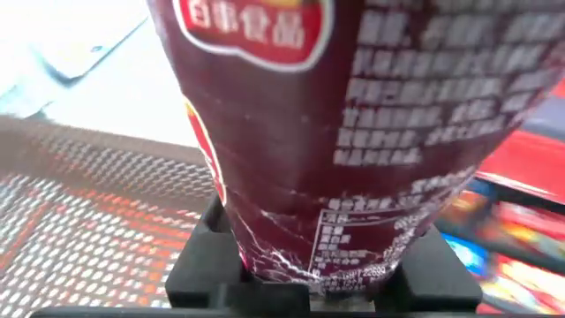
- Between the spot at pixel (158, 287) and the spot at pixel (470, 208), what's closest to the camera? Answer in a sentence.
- Of the spot at pixel (470, 208) and the spot at pixel (158, 287), the one nearer the lens is the spot at pixel (158, 287).
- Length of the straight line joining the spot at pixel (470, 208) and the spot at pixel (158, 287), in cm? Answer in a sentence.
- The straight-line distance between the spot at pixel (470, 208) and the spot at pixel (158, 287) is 55.3 cm.
